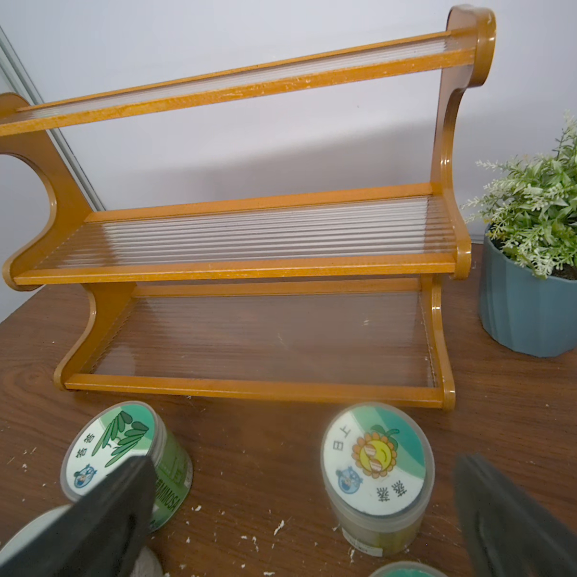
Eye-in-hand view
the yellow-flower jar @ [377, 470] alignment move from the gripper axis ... right: 6.3 centimetres; down: 13.1 centimetres
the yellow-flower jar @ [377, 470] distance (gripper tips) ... 17.6 centimetres
